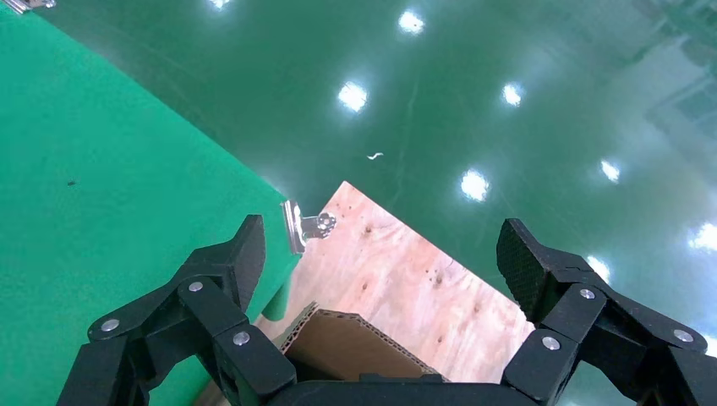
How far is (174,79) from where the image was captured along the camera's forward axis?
1.634 ft

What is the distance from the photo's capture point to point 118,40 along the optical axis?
49.7 centimetres
